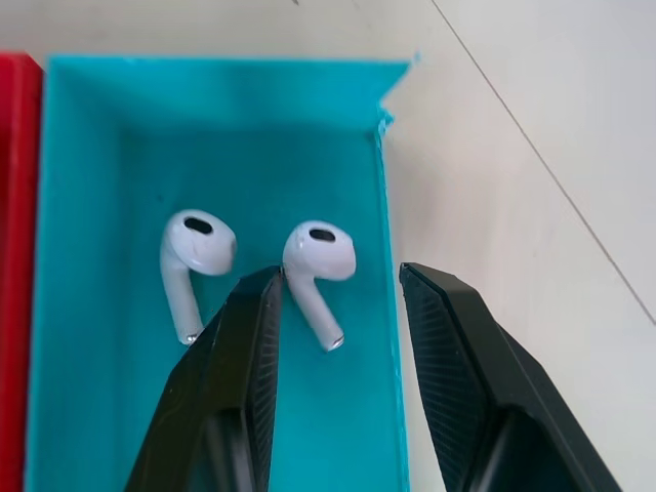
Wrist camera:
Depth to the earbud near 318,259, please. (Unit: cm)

It's roughly 12.5 centimeters from the lens.

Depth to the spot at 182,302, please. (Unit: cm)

It's roughly 12.8 centimeters from the lens.

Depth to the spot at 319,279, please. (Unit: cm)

It's roughly 14.0 centimeters from the lens.

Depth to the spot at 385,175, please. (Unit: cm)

It's roughly 16.0 centimeters from the lens.

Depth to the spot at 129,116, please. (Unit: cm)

It's roughly 13.3 centimeters from the lens.

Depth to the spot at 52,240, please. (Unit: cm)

It's roughly 10.4 centimeters from the lens.

